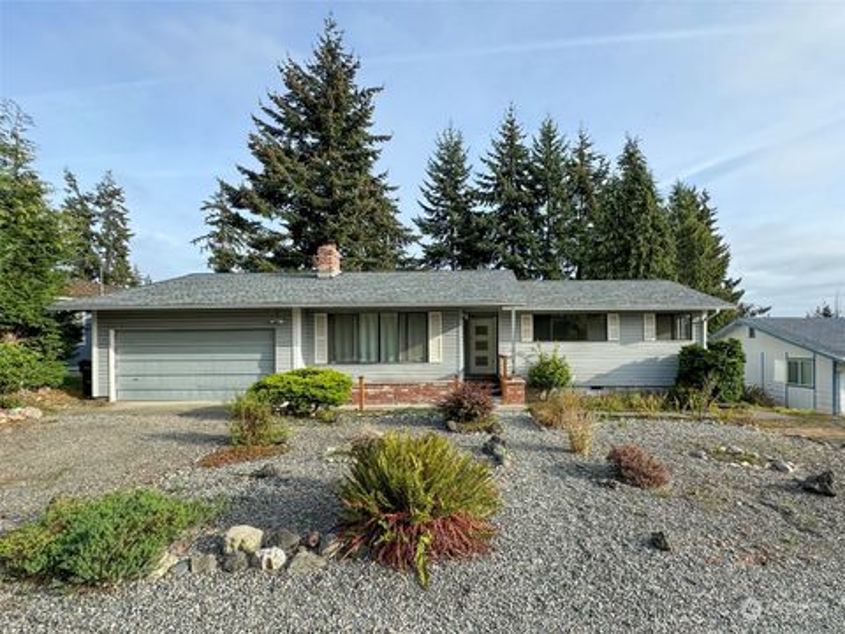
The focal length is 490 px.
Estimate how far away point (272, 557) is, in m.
3.954
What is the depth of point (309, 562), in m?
3.951
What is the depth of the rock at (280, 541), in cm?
418.8
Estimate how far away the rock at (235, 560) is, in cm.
394.1
